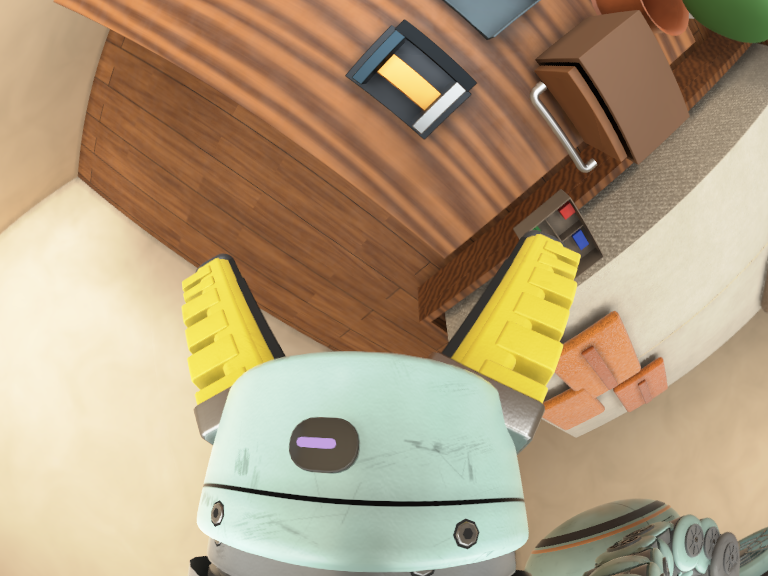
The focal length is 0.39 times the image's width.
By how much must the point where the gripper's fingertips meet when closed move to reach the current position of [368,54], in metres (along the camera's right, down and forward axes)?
(-0.021, -0.372, 0.262)

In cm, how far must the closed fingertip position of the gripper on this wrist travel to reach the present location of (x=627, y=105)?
46.6

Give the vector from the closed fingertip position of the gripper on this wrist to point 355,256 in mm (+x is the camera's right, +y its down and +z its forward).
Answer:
(-146, -158, 1439)

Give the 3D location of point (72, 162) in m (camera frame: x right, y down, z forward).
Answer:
(-2.054, -0.827, 1.053)

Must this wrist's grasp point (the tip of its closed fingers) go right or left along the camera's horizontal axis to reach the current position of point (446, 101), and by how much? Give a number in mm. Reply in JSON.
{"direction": "right", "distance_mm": 96}

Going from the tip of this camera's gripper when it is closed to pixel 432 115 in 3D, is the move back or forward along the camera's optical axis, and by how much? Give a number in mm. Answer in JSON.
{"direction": "forward", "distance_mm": 273}

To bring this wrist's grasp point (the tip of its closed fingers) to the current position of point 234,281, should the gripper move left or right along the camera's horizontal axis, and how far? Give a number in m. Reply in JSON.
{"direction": "left", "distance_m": 0.049}

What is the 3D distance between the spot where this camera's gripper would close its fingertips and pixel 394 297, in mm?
1611

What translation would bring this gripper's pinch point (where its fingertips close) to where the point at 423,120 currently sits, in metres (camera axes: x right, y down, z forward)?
(0.063, -0.245, 0.279)

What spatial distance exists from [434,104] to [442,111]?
16mm

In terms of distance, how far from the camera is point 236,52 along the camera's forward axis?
0.378m

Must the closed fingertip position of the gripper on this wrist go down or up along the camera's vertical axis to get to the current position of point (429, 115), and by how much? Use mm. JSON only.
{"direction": "up", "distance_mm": 251}

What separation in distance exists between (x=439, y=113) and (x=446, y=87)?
5.9 cm

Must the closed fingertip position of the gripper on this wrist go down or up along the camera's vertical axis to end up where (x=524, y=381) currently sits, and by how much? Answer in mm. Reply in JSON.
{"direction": "down", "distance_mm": 27}

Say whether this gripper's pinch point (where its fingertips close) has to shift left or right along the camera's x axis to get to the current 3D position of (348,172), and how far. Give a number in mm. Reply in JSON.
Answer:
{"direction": "left", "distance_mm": 64}

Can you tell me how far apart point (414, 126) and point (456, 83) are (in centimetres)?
9.4

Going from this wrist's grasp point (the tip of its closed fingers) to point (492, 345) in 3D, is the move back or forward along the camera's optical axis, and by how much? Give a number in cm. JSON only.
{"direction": "back", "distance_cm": 5.3}

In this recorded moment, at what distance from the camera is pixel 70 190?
1.111 meters

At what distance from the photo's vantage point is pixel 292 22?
0.350 m

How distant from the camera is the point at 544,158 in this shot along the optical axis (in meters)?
0.486
